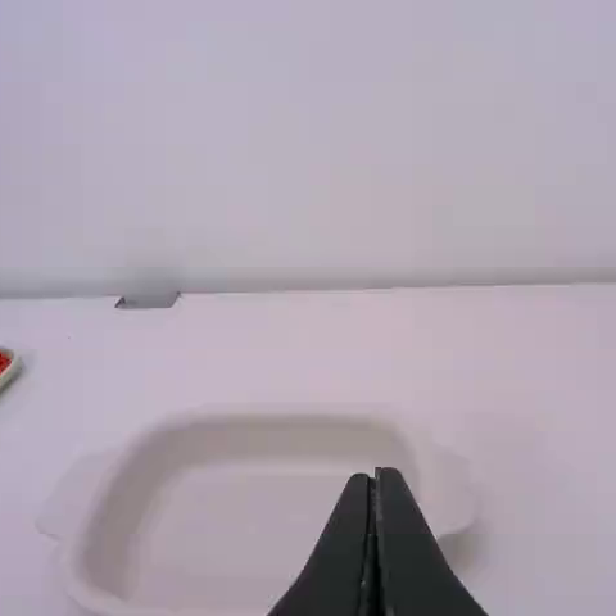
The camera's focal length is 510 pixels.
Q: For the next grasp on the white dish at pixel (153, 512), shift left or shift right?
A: Left.
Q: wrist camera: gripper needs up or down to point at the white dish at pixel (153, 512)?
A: Down.
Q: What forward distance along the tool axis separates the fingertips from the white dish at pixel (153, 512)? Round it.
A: 16 cm.
